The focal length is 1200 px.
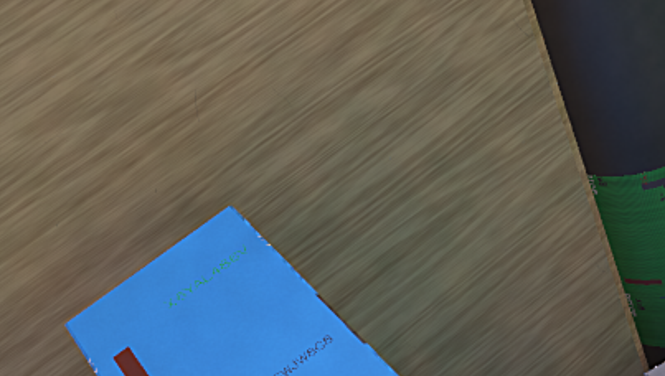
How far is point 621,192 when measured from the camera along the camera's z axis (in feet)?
1.621

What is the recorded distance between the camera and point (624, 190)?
493mm

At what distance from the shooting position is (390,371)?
10.47 inches

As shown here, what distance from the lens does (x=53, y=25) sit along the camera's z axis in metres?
0.323

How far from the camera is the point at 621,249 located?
521 millimetres
